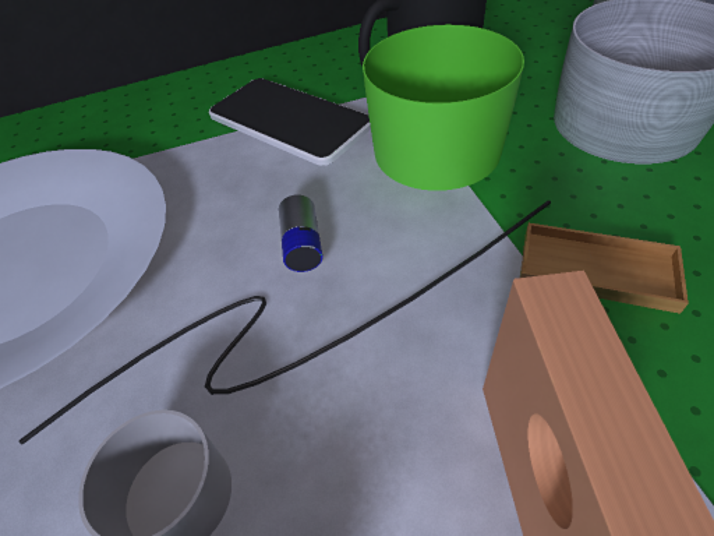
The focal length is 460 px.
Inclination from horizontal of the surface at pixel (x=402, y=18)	89°
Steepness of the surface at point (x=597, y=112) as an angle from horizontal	88°
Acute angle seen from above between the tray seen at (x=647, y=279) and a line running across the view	18°
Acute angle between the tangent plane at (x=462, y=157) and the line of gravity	3°
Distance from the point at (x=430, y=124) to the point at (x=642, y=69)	0.141 metres
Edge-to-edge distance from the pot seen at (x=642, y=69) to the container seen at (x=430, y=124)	0.045 metres
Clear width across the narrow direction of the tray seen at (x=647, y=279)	0.040 metres
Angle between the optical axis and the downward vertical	40°
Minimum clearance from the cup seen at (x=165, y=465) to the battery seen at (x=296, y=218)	0.115 metres
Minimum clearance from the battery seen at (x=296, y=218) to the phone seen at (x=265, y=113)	0.060 metres
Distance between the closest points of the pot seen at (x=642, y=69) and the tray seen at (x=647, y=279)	0.091 metres
